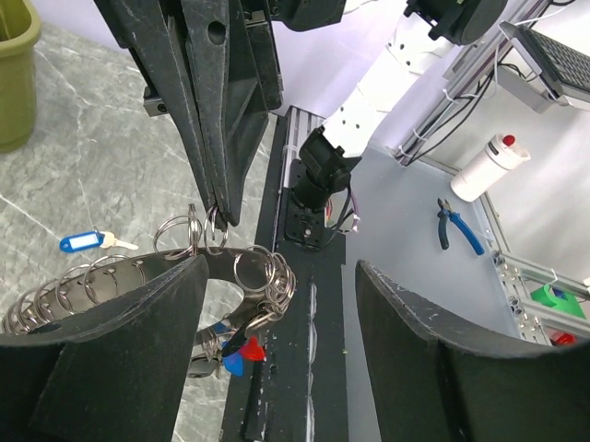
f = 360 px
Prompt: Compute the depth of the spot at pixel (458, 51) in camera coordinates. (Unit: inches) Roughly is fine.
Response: About 29 in.

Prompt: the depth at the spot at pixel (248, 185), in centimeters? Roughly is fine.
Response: About 63 cm.

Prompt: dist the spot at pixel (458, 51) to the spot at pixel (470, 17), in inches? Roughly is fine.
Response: About 16 in.

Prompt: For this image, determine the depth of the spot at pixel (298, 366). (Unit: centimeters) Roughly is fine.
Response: About 47 cm.

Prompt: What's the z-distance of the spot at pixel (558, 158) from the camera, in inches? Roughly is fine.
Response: About 39 in.

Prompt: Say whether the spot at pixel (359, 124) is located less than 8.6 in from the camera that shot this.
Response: No.

